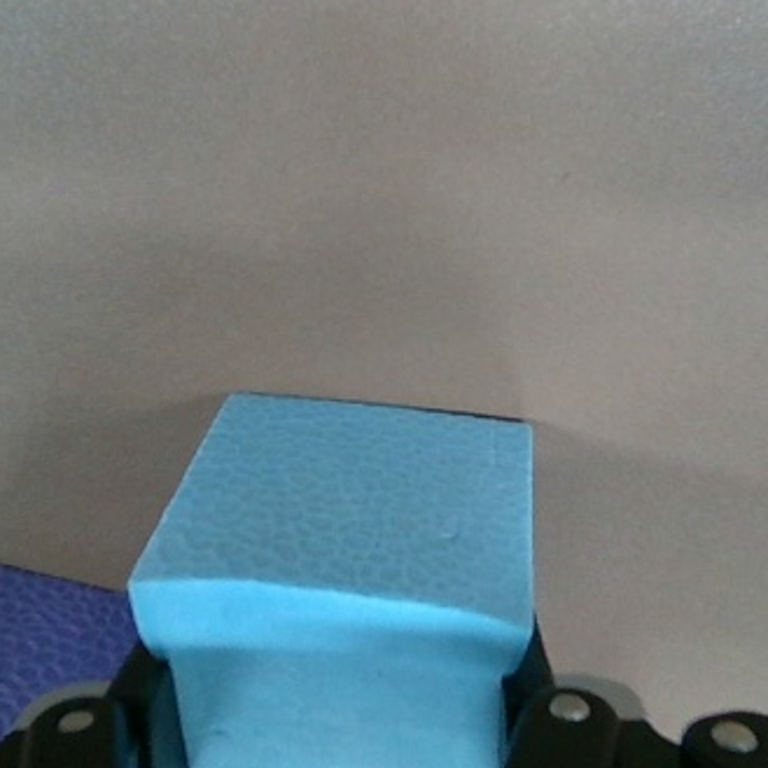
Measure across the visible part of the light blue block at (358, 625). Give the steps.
Real size ≈ 5.4 cm
Edges: (136, 625), (531, 625)
Size in pixels = 531 - 136 = 395 px
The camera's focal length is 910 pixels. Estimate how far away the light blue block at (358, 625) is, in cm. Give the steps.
Depth = focal length * real size / size in pixels = 910 * 5.4 / 395 = 12.4 cm
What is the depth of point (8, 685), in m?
0.162
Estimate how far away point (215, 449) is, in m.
0.153
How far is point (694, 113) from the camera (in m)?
0.155
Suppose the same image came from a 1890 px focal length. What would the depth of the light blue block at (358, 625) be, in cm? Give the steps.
Depth = focal length * real size / size in pixels = 1890 * 5.4 / 395 = 25.8 cm
